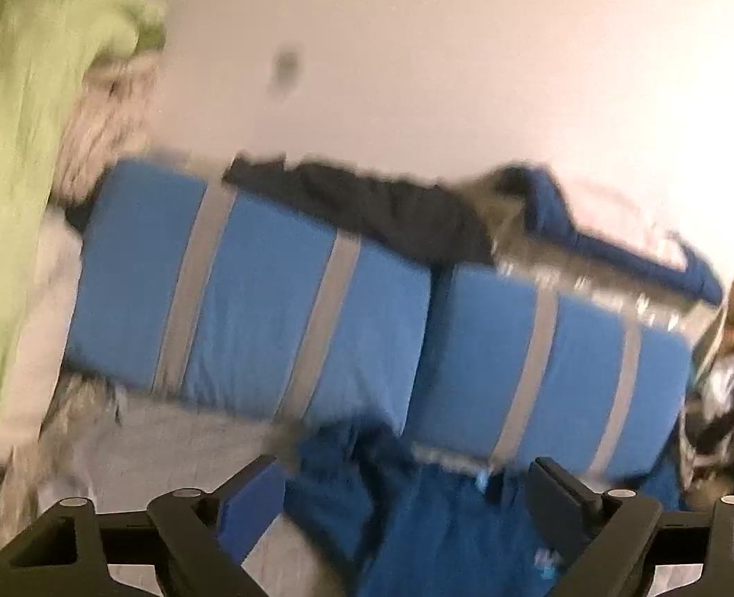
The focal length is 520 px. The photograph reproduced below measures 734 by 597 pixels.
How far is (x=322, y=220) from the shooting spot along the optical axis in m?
0.774

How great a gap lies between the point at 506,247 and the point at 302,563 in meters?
0.651

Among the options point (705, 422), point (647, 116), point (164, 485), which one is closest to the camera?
point (164, 485)

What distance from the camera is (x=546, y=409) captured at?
33.07 inches

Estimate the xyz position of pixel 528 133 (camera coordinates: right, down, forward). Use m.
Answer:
(0.342, -0.365, 1.041)

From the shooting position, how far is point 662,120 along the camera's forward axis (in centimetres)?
104.3

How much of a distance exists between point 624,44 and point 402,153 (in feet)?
1.942

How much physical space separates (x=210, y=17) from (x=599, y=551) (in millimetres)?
1108

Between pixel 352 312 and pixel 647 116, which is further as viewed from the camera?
pixel 647 116

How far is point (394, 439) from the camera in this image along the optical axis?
712 millimetres

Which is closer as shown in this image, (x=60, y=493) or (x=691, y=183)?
(x=60, y=493)

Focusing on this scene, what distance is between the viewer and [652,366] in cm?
88.0

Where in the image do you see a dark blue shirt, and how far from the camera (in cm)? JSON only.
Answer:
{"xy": [440, 532], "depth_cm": 64.4}

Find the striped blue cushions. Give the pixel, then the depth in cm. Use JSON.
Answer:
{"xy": [272, 302], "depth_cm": 72.5}

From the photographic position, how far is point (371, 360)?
0.779 metres

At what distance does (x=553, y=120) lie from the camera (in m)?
1.036

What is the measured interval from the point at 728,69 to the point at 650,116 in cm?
31.1

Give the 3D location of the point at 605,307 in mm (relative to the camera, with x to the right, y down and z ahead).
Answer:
(448, 11, 897)

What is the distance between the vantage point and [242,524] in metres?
0.105
